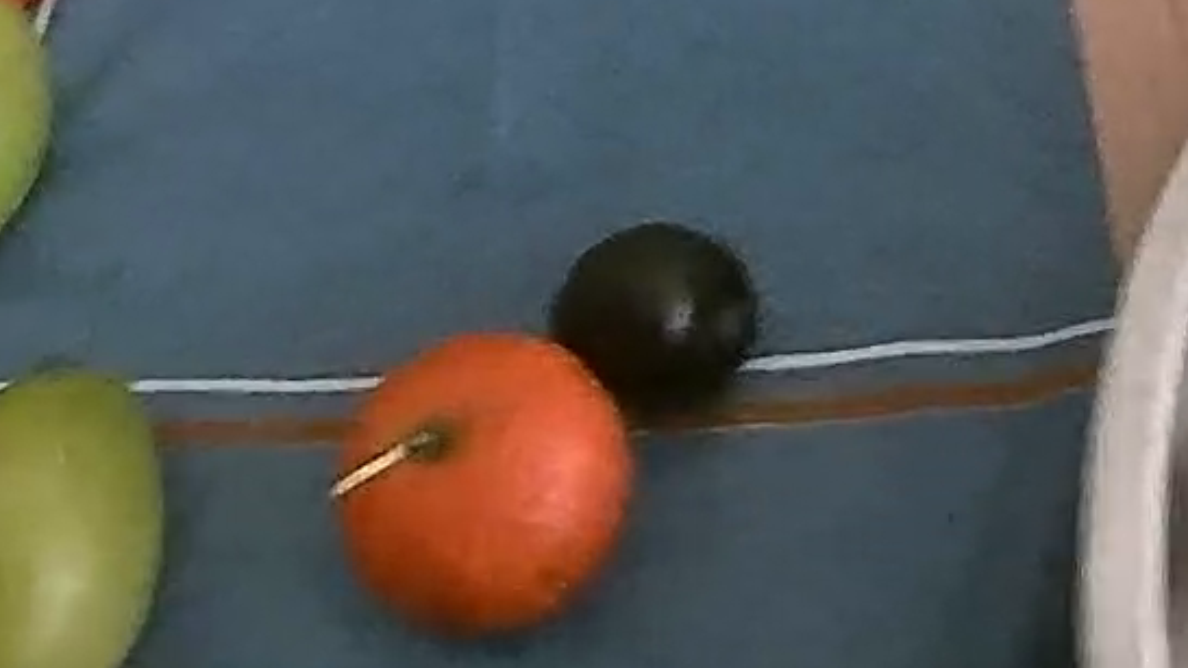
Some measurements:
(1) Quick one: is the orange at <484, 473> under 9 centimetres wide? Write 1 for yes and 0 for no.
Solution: 1
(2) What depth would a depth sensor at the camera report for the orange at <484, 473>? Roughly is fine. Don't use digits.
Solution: fifteen centimetres
